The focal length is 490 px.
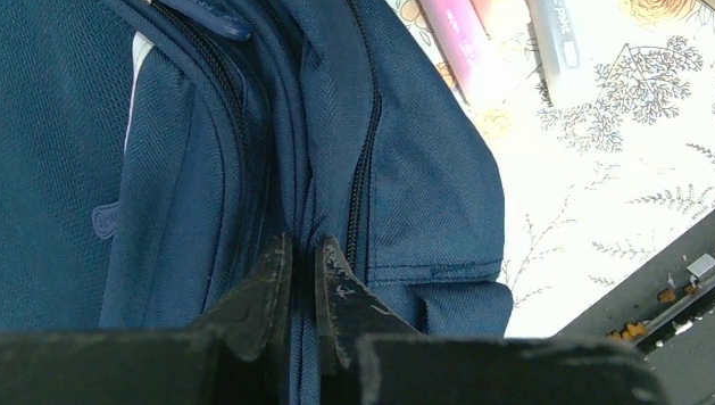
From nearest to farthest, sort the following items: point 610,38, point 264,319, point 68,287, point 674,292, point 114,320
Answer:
point 264,319 < point 114,320 < point 68,287 < point 610,38 < point 674,292

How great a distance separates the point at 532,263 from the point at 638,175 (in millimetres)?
75

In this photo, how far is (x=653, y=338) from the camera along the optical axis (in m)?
0.304

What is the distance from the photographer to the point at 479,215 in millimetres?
182

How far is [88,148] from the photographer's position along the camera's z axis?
18.9cm

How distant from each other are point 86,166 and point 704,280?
1.106 ft

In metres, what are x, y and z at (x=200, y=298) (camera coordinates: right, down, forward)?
(-0.051, 0.031, 0.156)

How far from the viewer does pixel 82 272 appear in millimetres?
203

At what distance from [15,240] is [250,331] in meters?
0.197

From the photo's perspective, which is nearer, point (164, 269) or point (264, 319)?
point (264, 319)

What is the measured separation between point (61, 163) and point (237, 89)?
101mm

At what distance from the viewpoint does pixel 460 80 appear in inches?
11.06

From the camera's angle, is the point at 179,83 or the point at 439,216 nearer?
the point at 179,83

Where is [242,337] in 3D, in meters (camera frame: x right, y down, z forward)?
(-0.017, 0.020, 0.073)

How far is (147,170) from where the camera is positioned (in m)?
0.158

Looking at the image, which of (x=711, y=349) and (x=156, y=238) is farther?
(x=711, y=349)

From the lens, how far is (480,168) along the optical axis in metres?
0.183

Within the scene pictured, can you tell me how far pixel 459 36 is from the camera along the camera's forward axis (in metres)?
0.273

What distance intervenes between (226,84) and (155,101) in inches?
1.09

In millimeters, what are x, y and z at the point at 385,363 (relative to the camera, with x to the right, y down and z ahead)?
(2, 11, 34)

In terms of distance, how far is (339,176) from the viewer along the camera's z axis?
139 mm

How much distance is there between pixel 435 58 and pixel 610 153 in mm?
111

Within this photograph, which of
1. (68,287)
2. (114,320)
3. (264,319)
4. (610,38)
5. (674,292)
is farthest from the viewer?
(674,292)
